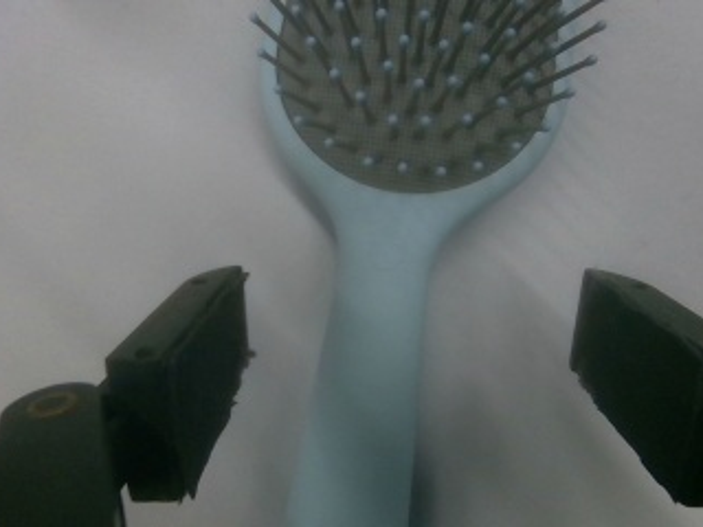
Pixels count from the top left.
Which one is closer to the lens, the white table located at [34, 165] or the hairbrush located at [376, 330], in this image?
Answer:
Pretty sure it's the hairbrush.
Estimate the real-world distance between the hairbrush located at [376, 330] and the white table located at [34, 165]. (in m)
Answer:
About 0.104 meters apart.
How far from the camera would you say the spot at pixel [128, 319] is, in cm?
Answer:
Estimated at 12.7 centimeters.
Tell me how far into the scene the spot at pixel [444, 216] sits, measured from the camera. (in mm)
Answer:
105 millimeters.
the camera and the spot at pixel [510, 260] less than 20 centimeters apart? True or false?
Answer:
true
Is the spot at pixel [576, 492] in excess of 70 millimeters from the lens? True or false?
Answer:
true
